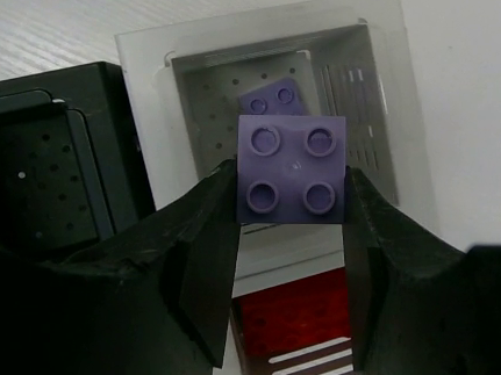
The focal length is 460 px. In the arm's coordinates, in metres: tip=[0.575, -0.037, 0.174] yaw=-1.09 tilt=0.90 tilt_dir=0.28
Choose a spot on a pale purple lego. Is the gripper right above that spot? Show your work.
Pale purple lego: at (291, 154)
Going straight down, the gripper lands at: (291, 174)
Gap right in the image ≈ -0.003 m
Gap up in the image ≈ 0.007 m
Image right, in the arm's axes = (cos(yaw), sin(yaw)) = (cos(-1.09), sin(-1.09)) = (0.462, -0.887)
Image up, in the arm's axes = (-sin(yaw), cos(yaw)) = (0.887, 0.462)
Move = gap right · image right + gap up · image up = -0.003 · (0.462, -0.887) + 0.007 · (0.887, 0.462) = (0.005, 0.006) m
Target = tip + move = (0.575, -0.037) + (0.005, 0.006) = (0.580, -0.031) m
Length of the move = √(0.005² + 0.006²) = 0.008 m
Lined up (within 0.02 m)? 0.008 < 0.02, so yes
